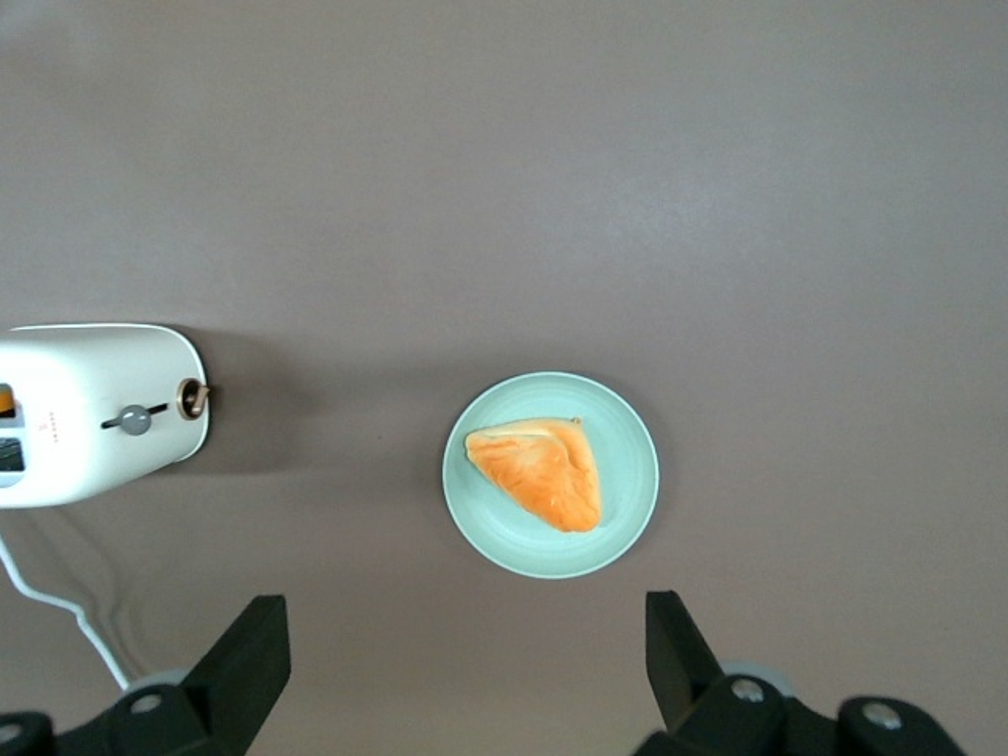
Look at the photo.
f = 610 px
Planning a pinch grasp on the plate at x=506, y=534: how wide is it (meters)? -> 0.200 m.
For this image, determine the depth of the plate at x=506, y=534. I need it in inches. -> 23.1 in.
